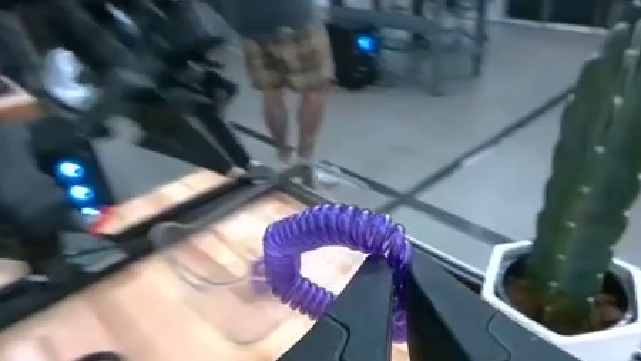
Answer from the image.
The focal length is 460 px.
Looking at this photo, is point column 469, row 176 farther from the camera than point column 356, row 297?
yes
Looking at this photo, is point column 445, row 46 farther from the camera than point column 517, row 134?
yes
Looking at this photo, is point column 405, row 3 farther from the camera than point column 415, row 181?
yes
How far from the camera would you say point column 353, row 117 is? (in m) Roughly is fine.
3.5 metres
